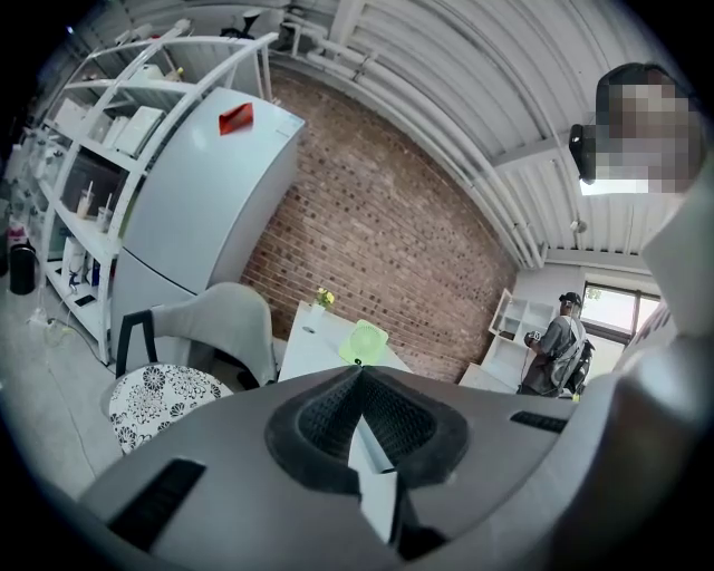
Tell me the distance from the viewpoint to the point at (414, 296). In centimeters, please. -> 160.1 cm
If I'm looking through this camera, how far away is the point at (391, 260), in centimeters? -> 146.1 cm
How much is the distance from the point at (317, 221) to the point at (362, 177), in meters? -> 0.534 m
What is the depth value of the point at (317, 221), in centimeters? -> 121.5 cm
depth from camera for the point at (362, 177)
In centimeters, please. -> 127.1 cm
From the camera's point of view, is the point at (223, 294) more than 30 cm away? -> yes
